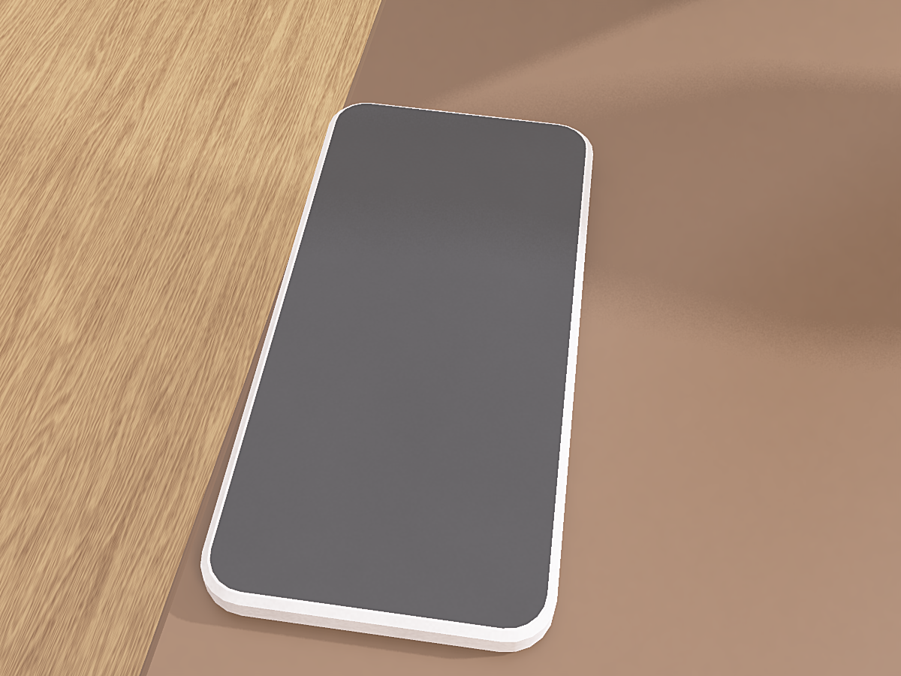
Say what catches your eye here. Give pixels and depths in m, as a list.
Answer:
- phone [415,387]: 0.240 m

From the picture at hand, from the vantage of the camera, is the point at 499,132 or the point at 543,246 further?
the point at 499,132

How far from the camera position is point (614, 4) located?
33.7cm

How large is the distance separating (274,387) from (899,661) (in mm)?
137

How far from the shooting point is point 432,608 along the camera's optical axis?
20.9cm

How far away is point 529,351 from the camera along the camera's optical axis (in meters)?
0.247

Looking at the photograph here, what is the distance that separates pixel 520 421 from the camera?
9.26 inches

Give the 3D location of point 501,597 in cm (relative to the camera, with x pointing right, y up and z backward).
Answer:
(1.0, -4.9, -21.1)

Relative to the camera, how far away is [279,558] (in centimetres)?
21.5

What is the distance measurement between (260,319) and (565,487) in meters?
1.225

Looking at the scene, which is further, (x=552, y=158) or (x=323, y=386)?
(x=552, y=158)

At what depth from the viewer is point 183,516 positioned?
4.097 ft

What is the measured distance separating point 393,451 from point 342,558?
2.6 centimetres

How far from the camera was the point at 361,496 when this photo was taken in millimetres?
223

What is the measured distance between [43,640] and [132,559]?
12.0cm

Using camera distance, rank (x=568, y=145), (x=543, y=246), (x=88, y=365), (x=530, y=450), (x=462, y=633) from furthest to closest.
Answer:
(x=88, y=365)
(x=568, y=145)
(x=543, y=246)
(x=530, y=450)
(x=462, y=633)

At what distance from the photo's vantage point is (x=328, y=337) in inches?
9.74

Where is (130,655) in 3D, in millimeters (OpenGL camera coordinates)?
(-333, -330, -1150)
